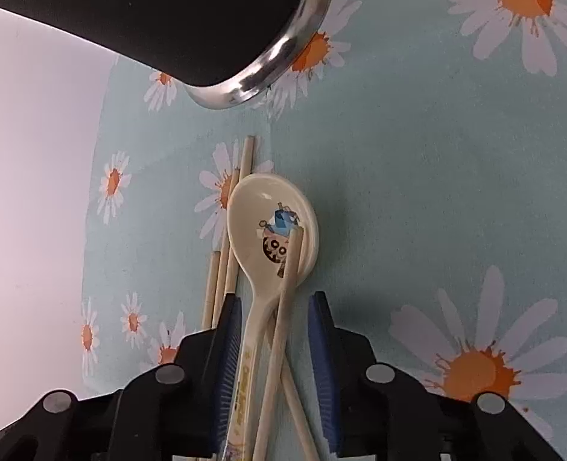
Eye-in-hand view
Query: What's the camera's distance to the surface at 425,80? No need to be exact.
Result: approximately 12 cm
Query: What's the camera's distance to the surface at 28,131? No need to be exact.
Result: approximately 114 cm
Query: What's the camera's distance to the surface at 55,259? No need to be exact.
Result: approximately 120 cm
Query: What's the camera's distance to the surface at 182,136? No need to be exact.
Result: approximately 21 cm
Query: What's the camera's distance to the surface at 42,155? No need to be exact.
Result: approximately 118 cm
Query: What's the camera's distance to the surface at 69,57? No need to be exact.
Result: approximately 127 cm
